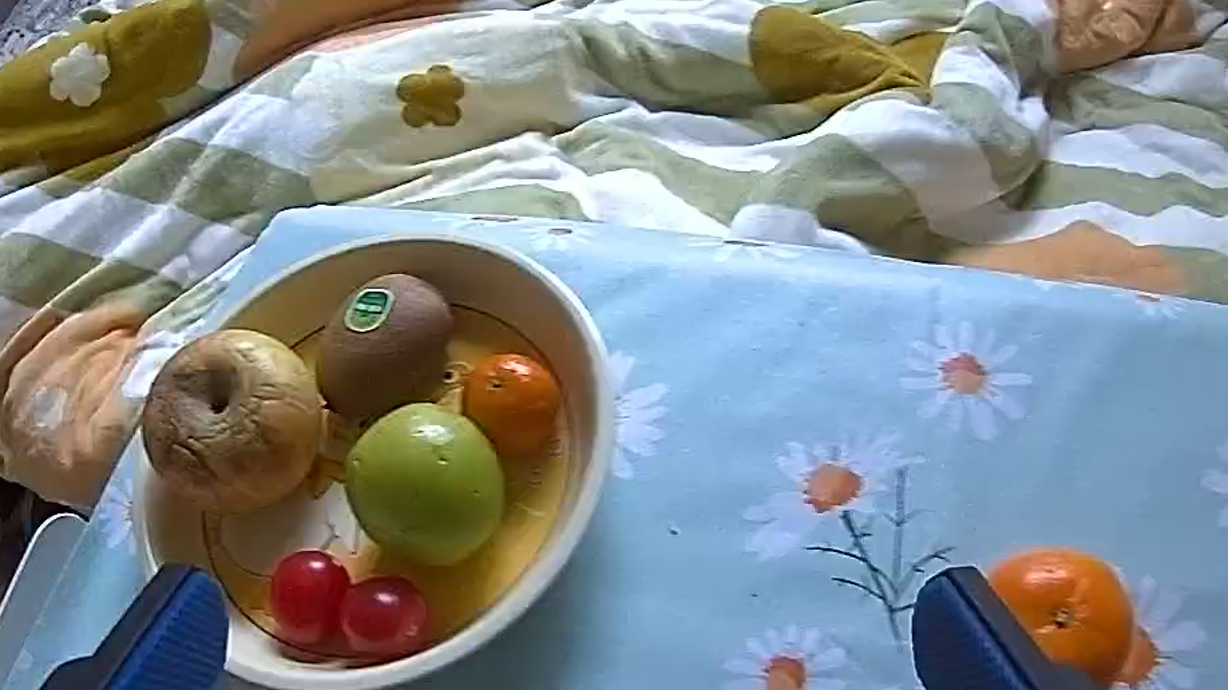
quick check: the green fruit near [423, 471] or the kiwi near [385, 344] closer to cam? The green fruit
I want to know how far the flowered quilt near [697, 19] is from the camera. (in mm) 706 mm
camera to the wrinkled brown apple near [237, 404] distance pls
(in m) 0.284 m
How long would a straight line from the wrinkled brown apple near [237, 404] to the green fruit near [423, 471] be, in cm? 7.9 cm
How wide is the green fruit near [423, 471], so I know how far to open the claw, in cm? 5.5 cm
